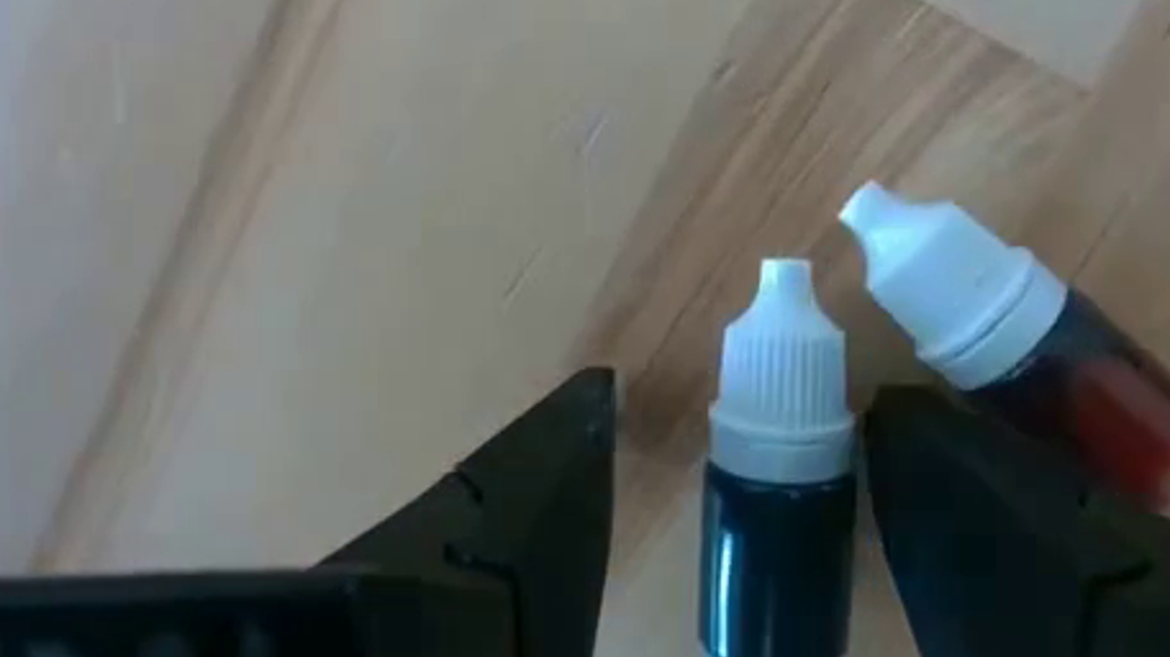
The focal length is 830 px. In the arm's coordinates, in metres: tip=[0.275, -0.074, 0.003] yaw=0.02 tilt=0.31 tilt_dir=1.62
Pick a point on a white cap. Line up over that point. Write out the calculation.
White cap: at (960, 288)
Where the gripper would land: (750, 409)
Offset right in the picture ≈ 0.022 m
Offset up in the picture ≈ 0.017 m
Picture right, in the arm's axes = (cos(yaw), sin(yaw)) = (cos(0.02), sin(0.02)) = (1.000, 0.020)
Picture up, in the arm's axes = (-sin(yaw), cos(yaw)) = (-0.020, 1.000)
Move = offset right × picture right + offset up × picture up = 0.022 × (1.000, 0.020) + 0.017 × (-0.020, 1.000) = (0.022, 0.017) m
New position = tip + move = (0.275, -0.074) + (0.022, 0.017) = (0.297, -0.057) m
Distance to move = √(0.022² + 0.017²) = 0.028 m
Lined up to begin with (within 0.02 m)? 0.028 ≥ 0.02, so no
